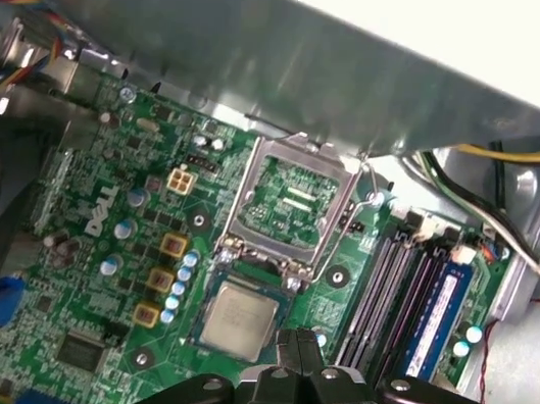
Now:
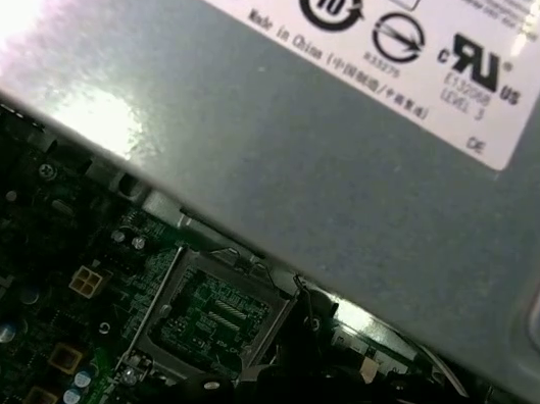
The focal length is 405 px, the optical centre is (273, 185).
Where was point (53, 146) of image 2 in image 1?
[125, 74]
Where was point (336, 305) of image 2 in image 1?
[392, 183]
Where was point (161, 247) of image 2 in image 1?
[235, 147]
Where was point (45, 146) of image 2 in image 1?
[119, 75]
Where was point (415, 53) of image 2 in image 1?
out of view
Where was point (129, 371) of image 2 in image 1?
[225, 252]
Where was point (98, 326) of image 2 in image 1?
[193, 220]
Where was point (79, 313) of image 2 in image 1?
[176, 211]
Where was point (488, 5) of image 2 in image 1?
out of view
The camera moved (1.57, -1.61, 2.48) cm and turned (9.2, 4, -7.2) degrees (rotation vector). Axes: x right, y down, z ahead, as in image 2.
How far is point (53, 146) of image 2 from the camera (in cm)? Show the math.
Match in image 1: (125, 74)
Lens distortion: small
Corrected for the turn = (125, 74) rotated by (-9.2, -4, 7.2) degrees = (109, 120)
Shift in x = 109 - 53 = 56 px
Pixels from centre = 109 - 273 = -164 px
Depth = (focal length * move right - pixels from centre * move ahead) / shift = (405 * 1.57 - (-164) * 2.48) / 56 = (635.85 - (-406.72)) / 56 = 1042.57 / 56 = 18.6 cm
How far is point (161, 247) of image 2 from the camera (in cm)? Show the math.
Match in image 1: (235, 147)
Lens distortion: small
Corrected for the turn = (235, 147) rotated by (-9.2, -4, 7.2) degrees = (207, 206)
Shift in x = 207 - 161 = 46 px
Pixels from centre = 207 - 273 = -66 px
Depth = (focal length * move right - pixels from centre * move ahead) / shift = (405 * 1.57 - (-66) * 2.48) / 46 = (635.85 - (-163.68)) / 46 = 799.53 / 46 = 17.4 cm
